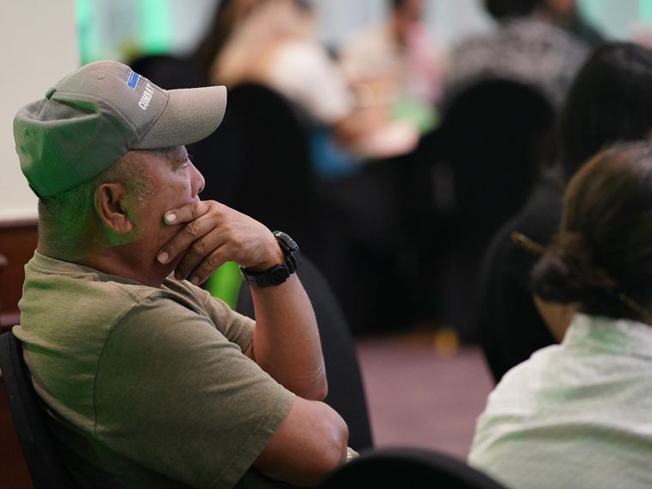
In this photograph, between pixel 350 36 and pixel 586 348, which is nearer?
pixel 586 348

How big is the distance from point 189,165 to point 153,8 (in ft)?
38.4

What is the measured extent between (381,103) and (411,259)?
0.93 metres

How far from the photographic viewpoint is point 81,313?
3033 mm

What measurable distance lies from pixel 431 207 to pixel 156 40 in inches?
184

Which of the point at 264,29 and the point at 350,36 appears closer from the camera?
the point at 264,29

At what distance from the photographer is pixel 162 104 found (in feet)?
10.5

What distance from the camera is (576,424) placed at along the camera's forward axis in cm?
282

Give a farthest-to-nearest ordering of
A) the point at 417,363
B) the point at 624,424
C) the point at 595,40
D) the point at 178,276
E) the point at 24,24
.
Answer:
the point at 595,40
the point at 417,363
the point at 24,24
the point at 178,276
the point at 624,424

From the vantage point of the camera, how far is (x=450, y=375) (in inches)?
374

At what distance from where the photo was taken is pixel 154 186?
318cm

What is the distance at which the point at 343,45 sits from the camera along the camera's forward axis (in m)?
14.1

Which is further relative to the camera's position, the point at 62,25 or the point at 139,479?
the point at 62,25

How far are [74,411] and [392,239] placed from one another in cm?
780

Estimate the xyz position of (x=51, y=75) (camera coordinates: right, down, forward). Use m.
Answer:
(-0.57, -0.35, 4.78)

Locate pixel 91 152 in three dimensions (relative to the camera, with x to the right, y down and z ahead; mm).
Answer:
(-309, -121, 3050)

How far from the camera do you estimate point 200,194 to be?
11.8 ft

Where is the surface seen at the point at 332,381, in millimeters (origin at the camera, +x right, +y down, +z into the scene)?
(11, 245, 4129)

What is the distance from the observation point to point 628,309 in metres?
2.98

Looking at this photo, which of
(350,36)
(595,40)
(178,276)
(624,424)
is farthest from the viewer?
(350,36)

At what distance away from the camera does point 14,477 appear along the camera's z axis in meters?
4.43

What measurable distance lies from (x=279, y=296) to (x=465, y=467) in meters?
1.40

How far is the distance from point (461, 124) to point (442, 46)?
194 inches
